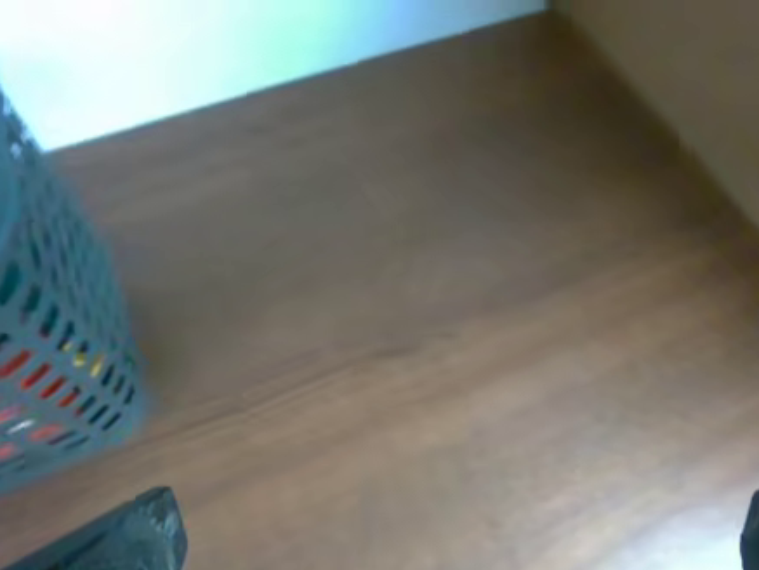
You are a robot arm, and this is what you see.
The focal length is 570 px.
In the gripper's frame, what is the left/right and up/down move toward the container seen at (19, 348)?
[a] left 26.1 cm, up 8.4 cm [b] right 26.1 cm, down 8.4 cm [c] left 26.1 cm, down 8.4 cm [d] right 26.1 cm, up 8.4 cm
c
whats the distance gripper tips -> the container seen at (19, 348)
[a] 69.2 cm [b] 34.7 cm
b
